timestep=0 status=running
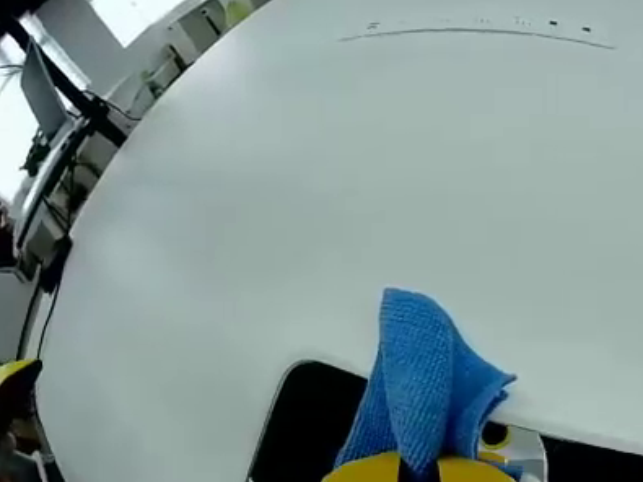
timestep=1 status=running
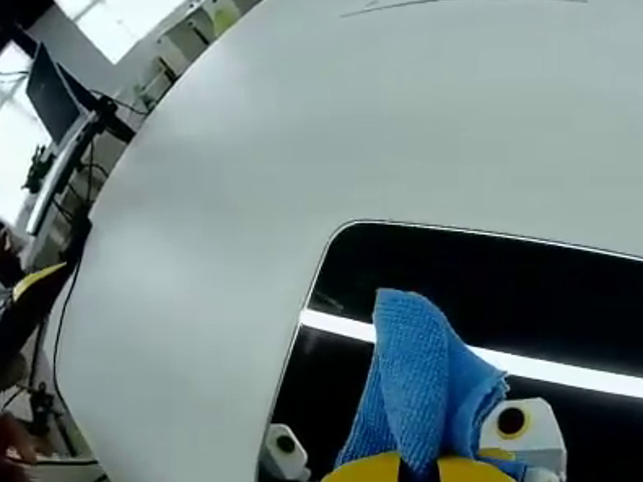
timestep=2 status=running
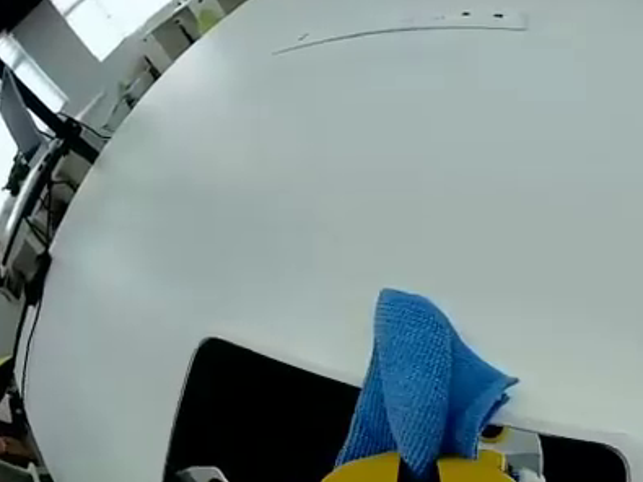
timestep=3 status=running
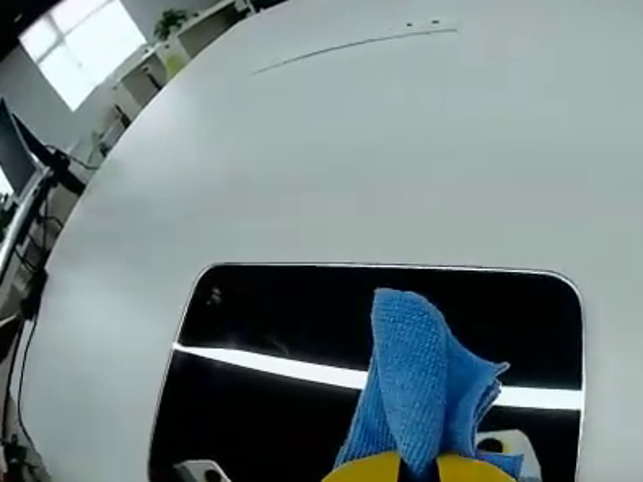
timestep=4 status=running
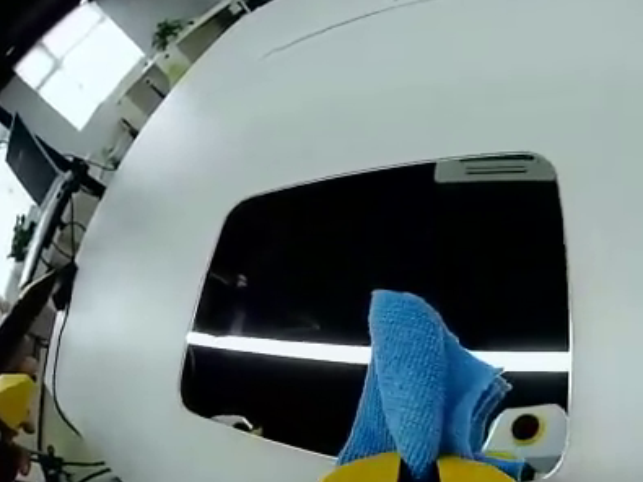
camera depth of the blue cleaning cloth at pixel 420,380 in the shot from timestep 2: 10.1cm
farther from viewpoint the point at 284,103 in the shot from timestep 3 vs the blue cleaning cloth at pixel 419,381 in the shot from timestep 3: The point at 284,103 in the shot from timestep 3
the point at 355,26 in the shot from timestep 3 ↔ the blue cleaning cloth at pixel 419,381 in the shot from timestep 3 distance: 50.6cm
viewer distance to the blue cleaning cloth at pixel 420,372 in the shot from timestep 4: 10.3cm
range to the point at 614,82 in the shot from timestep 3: 19.2cm
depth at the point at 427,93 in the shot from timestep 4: 23.3cm
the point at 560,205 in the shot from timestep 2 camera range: 14.2cm
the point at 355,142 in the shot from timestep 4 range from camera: 24.0cm
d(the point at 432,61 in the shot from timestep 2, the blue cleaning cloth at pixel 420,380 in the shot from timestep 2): 25.7cm
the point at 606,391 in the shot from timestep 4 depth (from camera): 8.7cm
